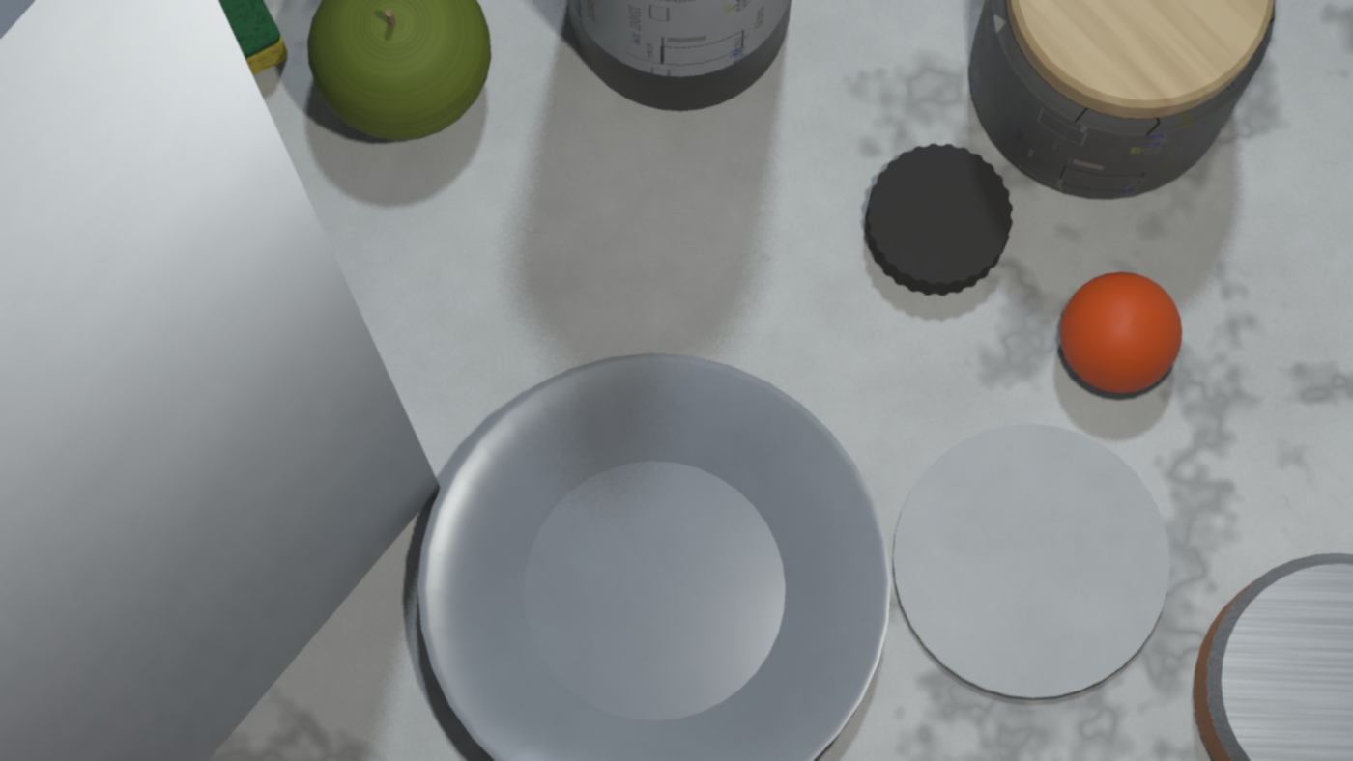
From where the picture was taken, the plate at x=654, y=571 is about 1.02 meters away.
The ball at x=1121, y=332 has a depth from the camera of 1.00 meters.
Measured point to point, the coaster at x=1031, y=561 and the plate at x=654, y=571 are 0.12 meters apart.
A string stretched from the cap at x=937, y=219 to the ball at x=1121, y=332 would measure 0.07 meters.
